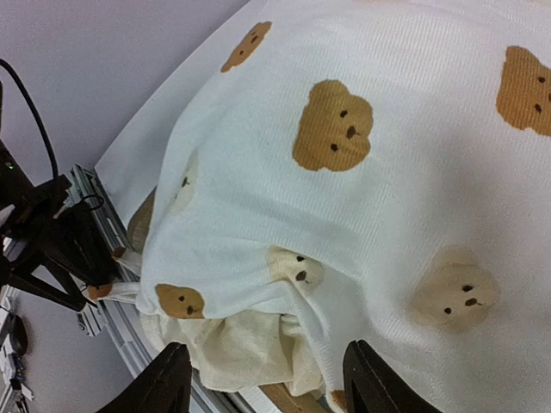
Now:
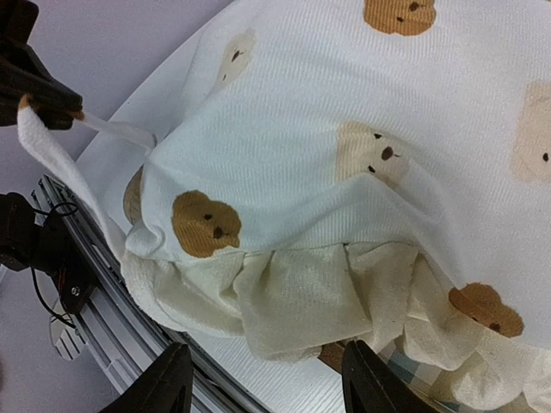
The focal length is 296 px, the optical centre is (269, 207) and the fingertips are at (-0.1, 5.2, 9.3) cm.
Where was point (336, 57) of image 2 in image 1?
[261, 197]
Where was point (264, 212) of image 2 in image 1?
[218, 296]
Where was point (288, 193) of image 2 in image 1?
[232, 287]
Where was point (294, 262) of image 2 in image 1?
[240, 323]
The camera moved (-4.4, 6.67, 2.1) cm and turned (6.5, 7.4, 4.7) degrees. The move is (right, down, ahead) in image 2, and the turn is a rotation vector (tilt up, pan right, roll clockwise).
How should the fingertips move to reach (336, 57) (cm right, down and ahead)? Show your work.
In image 1: (261, 197)
Lens distortion: too large to triangulate
Depth by eye ≈ 9.9 cm
Right of the camera ≈ 2.5 cm
Down from the camera ≈ -5.6 cm
Offset = (right, down, depth) − fingertips = (2.5, -5.6, 9.9) − (-0.1, 5.2, 9.3) = (2.6, -10.8, 0.6) cm
Would the fingertips close on that exact spot? no
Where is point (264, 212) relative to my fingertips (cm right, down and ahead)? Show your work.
In image 1: (218, 296)
Lens distortion: small
Without the rotation = (218, 296) rotated by (-6.5, -7.4, -4.7) degrees = (184, 343)
Shift in y = 343 − 212 = 131 px
Pixels from centre = 343 − 207 = 136 px
Depth = (focal length × move down − pixels from centre × move ahead) ÷ shift = (296 × 6.67 − 136 × 2.1) ÷ 131 = (1974.32 − 285.6) ÷ 131 = 1688.72 ÷ 131 = 12.9 cm
Right of the camera = (x − centre x) × depth ÷ focal length = (264 − 269) × 12.9 ÷ 296 = -0.2 cm
Down from the camera = (y − centre y) × depth ÷ focal length = (212 − 207) × 12.9 ÷ 296 = 0.2 cm
Offset = (right, down, depth) − fingertips = (-0.2, 0.2, 12.9) − (-0.1, 5.2, 9.3) = (-0.1, -5.0, 3.6) cm
Would the fingertips close on that exact spot? no
